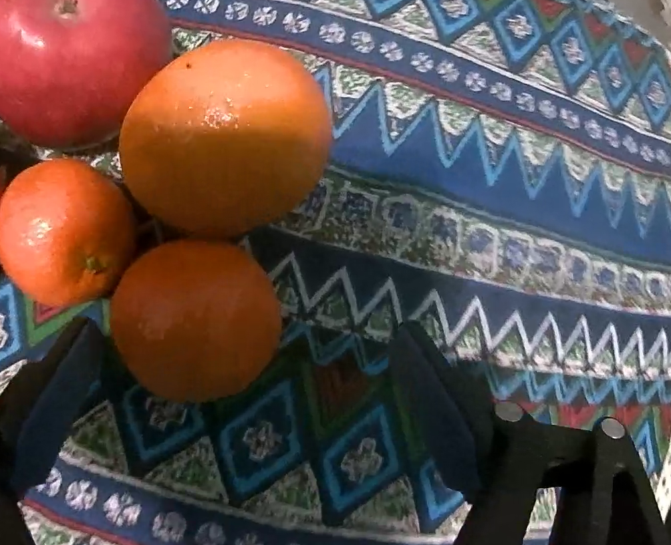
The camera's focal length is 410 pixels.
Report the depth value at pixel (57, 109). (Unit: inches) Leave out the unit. 3.8
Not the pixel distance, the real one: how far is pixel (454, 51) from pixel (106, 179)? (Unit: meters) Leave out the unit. 0.162
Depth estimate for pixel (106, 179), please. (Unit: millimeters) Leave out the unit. 105
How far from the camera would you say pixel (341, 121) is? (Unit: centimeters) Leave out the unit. 15.8
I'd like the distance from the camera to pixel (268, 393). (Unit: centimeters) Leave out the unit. 13.6
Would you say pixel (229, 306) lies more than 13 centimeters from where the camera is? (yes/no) No
